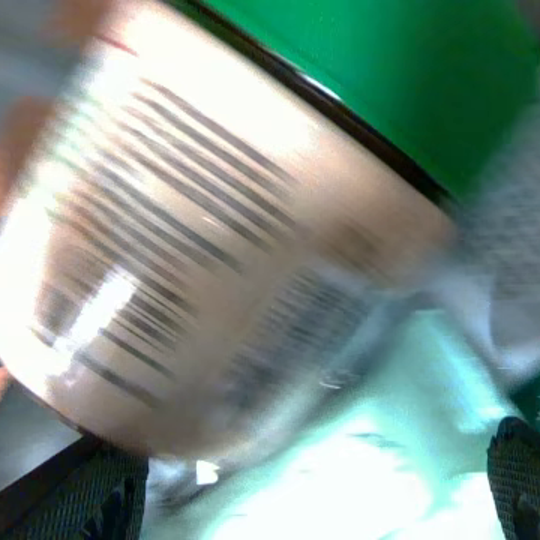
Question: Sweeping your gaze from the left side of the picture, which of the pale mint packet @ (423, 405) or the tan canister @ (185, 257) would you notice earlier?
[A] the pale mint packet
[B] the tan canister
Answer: B

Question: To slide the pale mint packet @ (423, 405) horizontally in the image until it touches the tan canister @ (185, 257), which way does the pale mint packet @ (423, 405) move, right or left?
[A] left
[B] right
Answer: A

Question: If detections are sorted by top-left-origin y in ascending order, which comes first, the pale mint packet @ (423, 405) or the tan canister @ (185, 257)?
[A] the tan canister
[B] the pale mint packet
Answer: A

